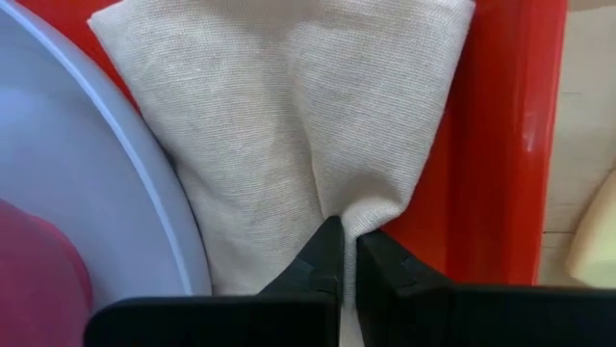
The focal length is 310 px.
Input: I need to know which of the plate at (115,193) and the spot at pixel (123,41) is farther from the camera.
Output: plate at (115,193)
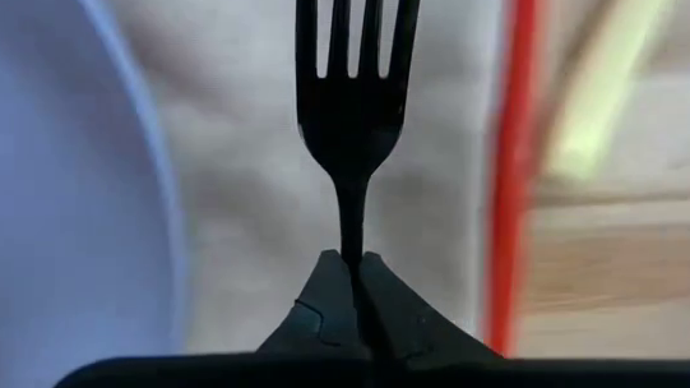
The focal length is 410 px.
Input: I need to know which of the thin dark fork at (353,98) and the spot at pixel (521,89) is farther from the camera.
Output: spot at pixel (521,89)
